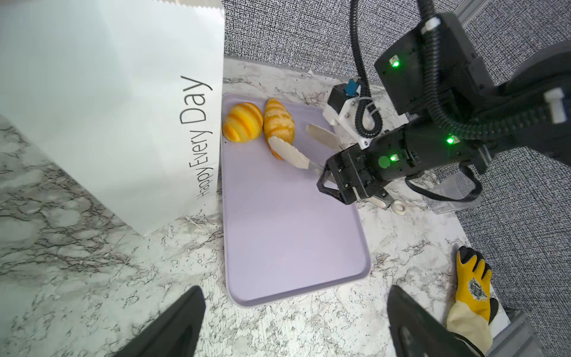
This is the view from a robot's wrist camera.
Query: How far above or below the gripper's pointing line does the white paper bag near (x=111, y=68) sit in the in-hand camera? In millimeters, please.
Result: It's 91 millimeters up.
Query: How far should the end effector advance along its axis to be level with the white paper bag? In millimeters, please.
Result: 60 millimeters along the approach axis.
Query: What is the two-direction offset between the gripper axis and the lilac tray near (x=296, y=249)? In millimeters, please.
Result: It's 7 millimeters right and 167 millimeters down.
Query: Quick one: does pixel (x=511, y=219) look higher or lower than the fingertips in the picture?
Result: In the picture, pixel (x=511, y=219) appears higher than the fingertips.
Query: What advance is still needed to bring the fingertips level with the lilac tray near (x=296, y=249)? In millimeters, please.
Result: About 202 millimeters.
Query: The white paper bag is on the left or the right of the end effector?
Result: Should be left.
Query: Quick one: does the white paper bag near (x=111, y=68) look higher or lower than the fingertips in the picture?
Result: The white paper bag near (x=111, y=68) is higher in the picture.
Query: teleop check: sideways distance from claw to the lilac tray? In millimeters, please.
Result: My estimate is 7 millimeters right.
